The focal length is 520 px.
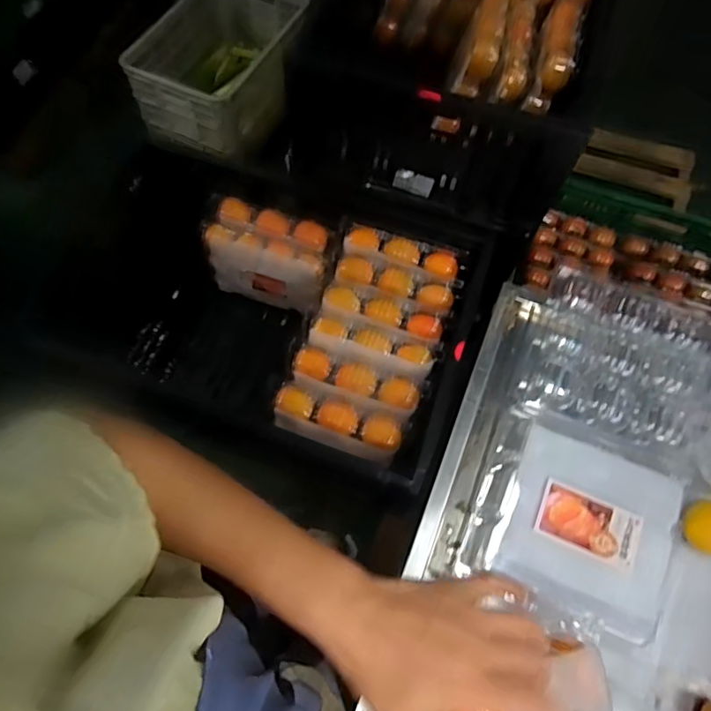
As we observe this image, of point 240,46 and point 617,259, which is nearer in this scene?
point 617,259

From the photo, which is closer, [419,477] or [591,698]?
[591,698]

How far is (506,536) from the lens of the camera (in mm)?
572

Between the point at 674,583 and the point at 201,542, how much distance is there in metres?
0.513

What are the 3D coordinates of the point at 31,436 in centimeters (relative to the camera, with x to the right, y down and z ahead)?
(-16.6, 4.1, 25.6)

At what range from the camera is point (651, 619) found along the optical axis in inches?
21.19

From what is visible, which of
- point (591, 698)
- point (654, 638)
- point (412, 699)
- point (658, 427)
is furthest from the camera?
point (658, 427)

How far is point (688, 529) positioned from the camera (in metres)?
0.588

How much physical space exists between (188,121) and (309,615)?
193.3 cm

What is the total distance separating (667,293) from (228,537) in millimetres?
1141

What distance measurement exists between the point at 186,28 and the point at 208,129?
0.546 metres

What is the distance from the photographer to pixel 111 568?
254 mm

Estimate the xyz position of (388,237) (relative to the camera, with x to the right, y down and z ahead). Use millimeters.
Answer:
(49, -184, 808)

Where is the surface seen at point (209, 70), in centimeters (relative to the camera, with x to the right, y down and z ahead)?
(-61.9, -120.4, 211.8)

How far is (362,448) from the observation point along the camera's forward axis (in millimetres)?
721

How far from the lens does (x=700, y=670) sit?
56.6cm

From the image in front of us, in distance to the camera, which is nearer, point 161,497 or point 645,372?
point 161,497

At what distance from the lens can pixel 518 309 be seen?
72.1 cm

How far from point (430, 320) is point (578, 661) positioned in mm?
458

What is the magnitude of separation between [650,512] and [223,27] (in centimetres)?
237.8

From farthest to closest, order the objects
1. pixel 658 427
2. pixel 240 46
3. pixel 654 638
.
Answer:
pixel 240 46 > pixel 658 427 > pixel 654 638

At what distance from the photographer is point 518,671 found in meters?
0.337

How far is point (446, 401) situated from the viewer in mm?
685
